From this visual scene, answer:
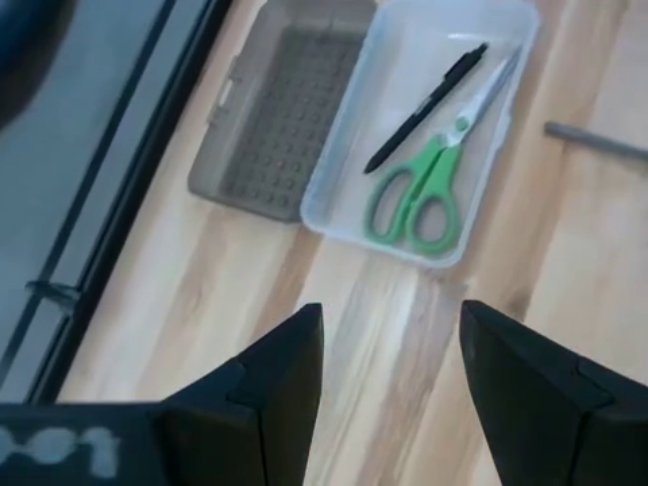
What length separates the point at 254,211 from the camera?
40.8cm

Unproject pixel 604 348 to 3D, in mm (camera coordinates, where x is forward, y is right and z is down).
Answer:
(270, 183, 69)

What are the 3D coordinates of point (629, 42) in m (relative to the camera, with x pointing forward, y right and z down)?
(0.313, 0.231, -0.152)

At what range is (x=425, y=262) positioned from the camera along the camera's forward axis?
0.303 meters

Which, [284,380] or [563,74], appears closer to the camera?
[284,380]

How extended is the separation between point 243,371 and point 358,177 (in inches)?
12.49

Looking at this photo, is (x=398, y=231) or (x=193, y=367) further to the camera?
(x=193, y=367)

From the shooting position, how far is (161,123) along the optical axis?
48.8cm

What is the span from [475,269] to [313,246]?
13.9cm

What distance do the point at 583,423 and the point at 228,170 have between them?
1.373ft

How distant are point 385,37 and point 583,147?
0.627 feet

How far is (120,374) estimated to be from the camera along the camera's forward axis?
439 millimetres

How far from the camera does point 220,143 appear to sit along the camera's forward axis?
0.439m

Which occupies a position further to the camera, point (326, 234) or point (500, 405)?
point (326, 234)

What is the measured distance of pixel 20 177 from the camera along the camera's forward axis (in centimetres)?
222.8

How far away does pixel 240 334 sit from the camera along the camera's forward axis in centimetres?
39.2

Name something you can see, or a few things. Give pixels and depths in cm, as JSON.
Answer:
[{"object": "scissors", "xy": [420, 196], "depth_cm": 33.8}, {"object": "black marker", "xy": [423, 107], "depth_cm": 35.7}]

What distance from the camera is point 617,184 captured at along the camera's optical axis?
291 millimetres
